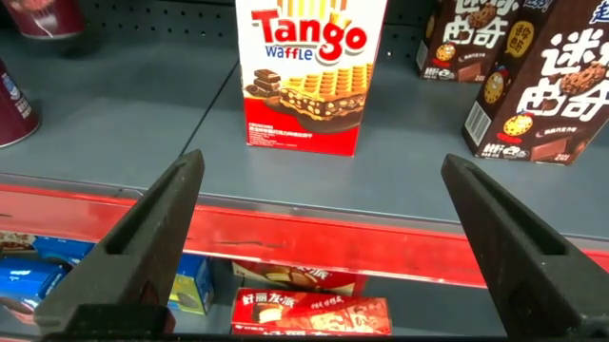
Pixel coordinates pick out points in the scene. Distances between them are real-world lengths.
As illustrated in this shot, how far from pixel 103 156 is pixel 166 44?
245mm

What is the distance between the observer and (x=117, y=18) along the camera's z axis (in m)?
0.454

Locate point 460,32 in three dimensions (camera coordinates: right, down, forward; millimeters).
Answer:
(159, -140, 317)

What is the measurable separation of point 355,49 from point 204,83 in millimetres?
217

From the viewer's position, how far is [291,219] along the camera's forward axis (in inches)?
8.90

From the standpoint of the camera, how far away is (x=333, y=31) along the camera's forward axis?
20.7cm

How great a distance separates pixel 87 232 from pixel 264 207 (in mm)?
146

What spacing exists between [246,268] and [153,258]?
1.835 feet

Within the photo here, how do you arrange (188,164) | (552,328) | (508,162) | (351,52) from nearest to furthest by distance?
1. (552,328)
2. (188,164)
3. (351,52)
4. (508,162)

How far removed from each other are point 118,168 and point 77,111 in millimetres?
113

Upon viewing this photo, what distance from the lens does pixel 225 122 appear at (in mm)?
309

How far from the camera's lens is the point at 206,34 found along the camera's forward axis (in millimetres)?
447

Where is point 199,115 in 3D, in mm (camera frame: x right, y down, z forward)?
(-106, -55, 316)

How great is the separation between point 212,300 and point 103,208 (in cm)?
41.7

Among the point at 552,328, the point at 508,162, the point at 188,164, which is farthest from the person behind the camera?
the point at 508,162

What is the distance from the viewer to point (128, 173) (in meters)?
0.250

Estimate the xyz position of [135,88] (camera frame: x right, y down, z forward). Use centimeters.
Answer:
(-19.0, -9.2, 35.0)

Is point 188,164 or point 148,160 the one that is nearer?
point 188,164

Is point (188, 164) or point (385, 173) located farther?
point (385, 173)

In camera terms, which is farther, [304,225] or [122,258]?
[304,225]

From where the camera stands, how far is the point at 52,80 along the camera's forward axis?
1.165 ft

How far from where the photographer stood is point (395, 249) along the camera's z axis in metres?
0.226

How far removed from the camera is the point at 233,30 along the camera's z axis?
1.452ft
